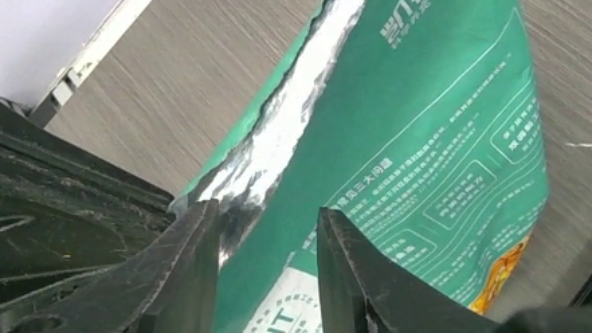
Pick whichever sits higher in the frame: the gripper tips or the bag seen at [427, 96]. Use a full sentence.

In the frame, the bag seen at [427, 96] appears higher than the gripper tips.

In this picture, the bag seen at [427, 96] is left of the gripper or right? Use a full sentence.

To bring the tool in line with the bag seen at [427, 96], nudge it right.

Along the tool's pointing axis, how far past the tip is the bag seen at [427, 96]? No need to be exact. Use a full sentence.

The forward distance from the fingertips along the approach axis to the bag seen at [427, 96] is 5cm.

